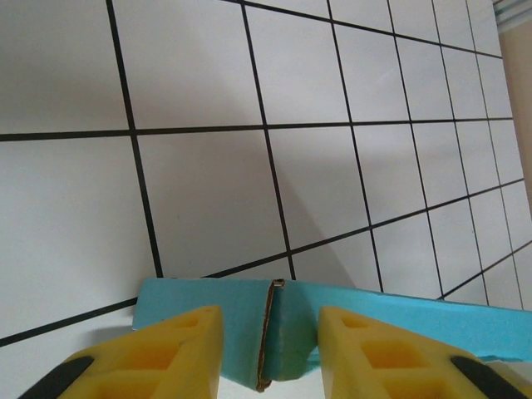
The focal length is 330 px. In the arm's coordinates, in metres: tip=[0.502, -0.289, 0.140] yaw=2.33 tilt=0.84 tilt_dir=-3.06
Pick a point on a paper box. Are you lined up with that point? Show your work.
Paper box: pixel (291, 319)
Going straight down, the gripper lands at: (269, 321)
Error right in the picture ≈ 0.001 m
Error up in the picture ≈ 0.001 m
Picture right, in the arm's axes = (cos(yaw), sin(yaw)) = (cos(2.33), sin(2.33)) = (-0.688, 0.725)
Picture up, in the arm's axes = (-sin(yaw), cos(yaw)) = (-0.725, -0.688)
Move = error right · picture right + error up · picture up = 0.001 · (-0.688, 0.725) + 0.001 · (-0.725, -0.688) = (-0.001, 0.000) m
Goal = tip + move = (0.502, -0.289) + (-0.001, 0.000) = (0.501, -0.289) m
Distance to move = √((-0.001)² + 0.000²) = 0.001 m
Lined up (within 0.02 m)? 0.001 < 0.02, so yes
